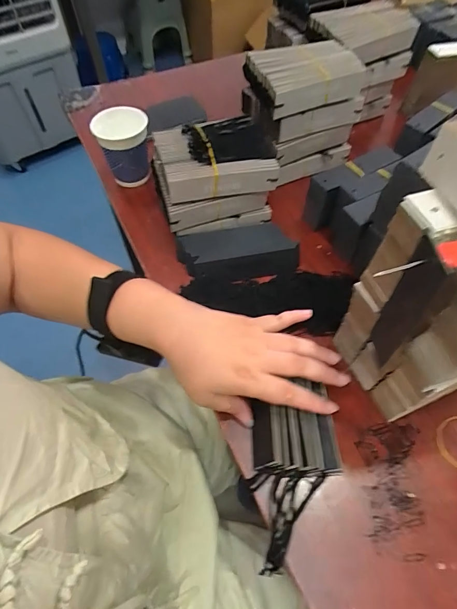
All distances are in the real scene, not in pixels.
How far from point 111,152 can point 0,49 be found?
138.1 cm

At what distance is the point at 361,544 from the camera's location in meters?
0.308

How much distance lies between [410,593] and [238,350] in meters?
0.237

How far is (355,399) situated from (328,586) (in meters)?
0.161

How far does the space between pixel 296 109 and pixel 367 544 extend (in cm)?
47.0

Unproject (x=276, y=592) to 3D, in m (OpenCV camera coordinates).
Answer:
(0.055, 0.330, 0.417)

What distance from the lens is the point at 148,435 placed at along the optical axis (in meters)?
0.442

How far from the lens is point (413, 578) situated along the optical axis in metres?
0.296

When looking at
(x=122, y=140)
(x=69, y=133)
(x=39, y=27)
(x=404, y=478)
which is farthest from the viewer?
(x=69, y=133)

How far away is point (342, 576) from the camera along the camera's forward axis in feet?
0.971

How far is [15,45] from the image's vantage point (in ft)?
4.620

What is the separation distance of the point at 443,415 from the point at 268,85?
414 mm

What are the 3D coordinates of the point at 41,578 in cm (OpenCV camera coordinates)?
(-10.5, 15.4, 20.4)

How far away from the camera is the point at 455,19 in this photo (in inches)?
27.95

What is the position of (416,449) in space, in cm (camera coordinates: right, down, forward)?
(18.0, 13.9, 34.8)

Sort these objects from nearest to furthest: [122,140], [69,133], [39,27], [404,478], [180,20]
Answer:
[404,478] → [122,140] → [39,27] → [69,133] → [180,20]

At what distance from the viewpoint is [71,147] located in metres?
1.738

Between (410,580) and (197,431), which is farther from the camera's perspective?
(197,431)

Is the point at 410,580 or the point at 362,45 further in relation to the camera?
the point at 362,45

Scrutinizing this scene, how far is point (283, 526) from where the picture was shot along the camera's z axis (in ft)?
1.028

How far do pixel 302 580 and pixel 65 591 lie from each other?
182mm

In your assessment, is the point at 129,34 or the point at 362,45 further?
the point at 129,34

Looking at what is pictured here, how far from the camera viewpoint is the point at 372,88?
59.5 centimetres
